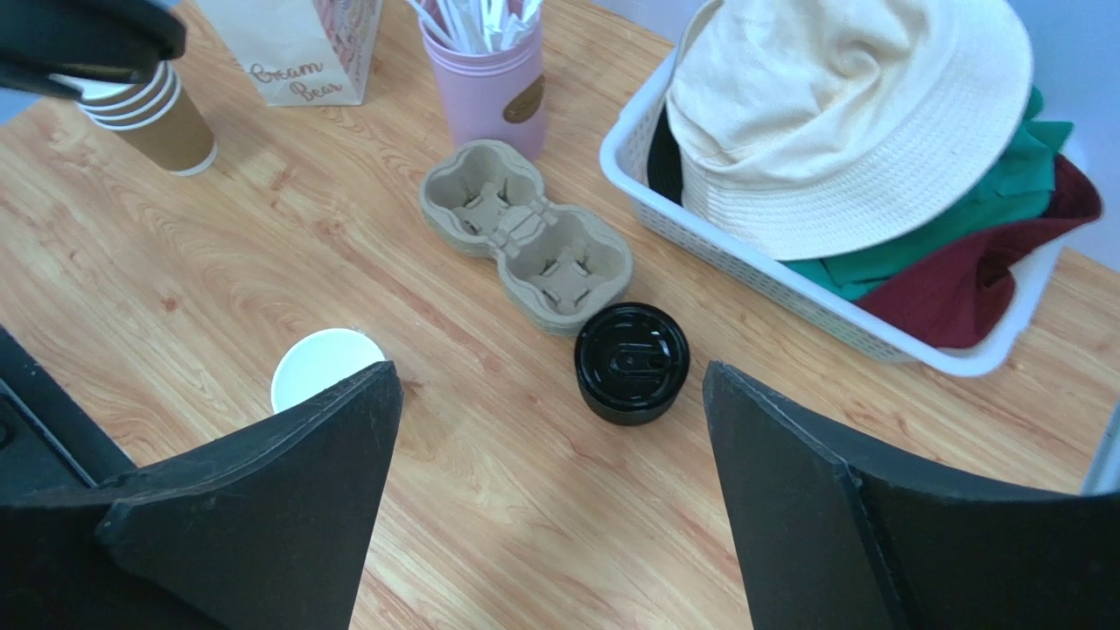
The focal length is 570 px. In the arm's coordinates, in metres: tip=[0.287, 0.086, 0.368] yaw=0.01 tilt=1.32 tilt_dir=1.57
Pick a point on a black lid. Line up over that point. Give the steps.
Black lid: pixel (632, 344)
Spot straight below the gripper: (549, 513)
Error right in the image ≈ 0.068 m
Error up in the image ≈ 0.124 m
Image right, in the arm's axes = (cos(yaw), sin(yaw)) = (cos(0.01), sin(0.01)) = (1.000, 0.010)
Image up, in the arm's axes = (-sin(yaw), cos(yaw)) = (-0.010, 1.000)
Move = error right * image right + error up * image up = 0.068 * (1.000, 0.010) + 0.124 * (-0.010, 1.000) = (0.067, 0.125) m
Target = tip + move = (0.287, 0.086) + (0.067, 0.125) = (0.354, 0.211) m
Length of the move = sqrt(0.067^2 + 0.125^2) = 0.142 m
Already lined up (within 0.02 m)? 0.142 >= 0.02, so no
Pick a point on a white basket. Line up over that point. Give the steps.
White basket: pixel (729, 255)
Spot straight below the gripper: (549, 513)
Error right in the image ≈ 0.156 m
Error up in the image ≈ 0.204 m
Image right, in the arm's axes = (cos(yaw), sin(yaw)) = (cos(0.01), sin(0.01)) = (1.000, 0.010)
Image up, in the arm's axes = (-sin(yaw), cos(yaw)) = (-0.010, 1.000)
Move = error right * image right + error up * image up = 0.156 * (1.000, 0.010) + 0.204 * (-0.010, 1.000) = (0.154, 0.206) m
Target = tip + move = (0.287, 0.086) + (0.154, 0.206) = (0.441, 0.292) m
Length of the move = sqrt(0.154^2 + 0.206^2) = 0.257 m
Already lined up (within 0.02 m)? 0.257 >= 0.02, so no
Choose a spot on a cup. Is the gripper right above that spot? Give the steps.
Cup: pixel (487, 84)
Spot straight below the gripper: (549, 513)
Error right in the image ≈ -0.055 m
Error up in the image ≈ 0.343 m
Image right, in the arm's axes = (cos(yaw), sin(yaw)) = (cos(0.01), sin(0.01)) = (1.000, 0.010)
Image up, in the arm's axes = (-sin(yaw), cos(yaw)) = (-0.010, 1.000)
Move = error right * image right + error up * image up = -0.055 * (1.000, 0.010) + 0.343 * (-0.010, 1.000) = (-0.058, 0.342) m
Target = tip + move = (0.287, 0.086) + (-0.058, 0.342) = (0.229, 0.428) m
Length of the move = sqrt((-0.058)^2 + 0.342^2) = 0.347 m
Lined up (within 0.02 m)? 0.347 >= 0.02, so no
